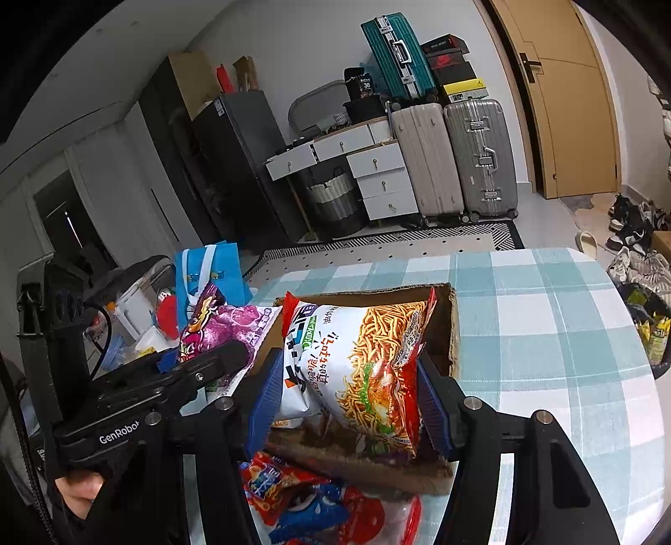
Input: Depth estimate for pixel 551,178, please. Measure in m.
Output: 1.5 meters
Input: Quick one: depth of pixel 493,206, in m?
Output: 1.4 meters
Input: Pixel 351,94 — depth, in m?
Output: 1.4 meters
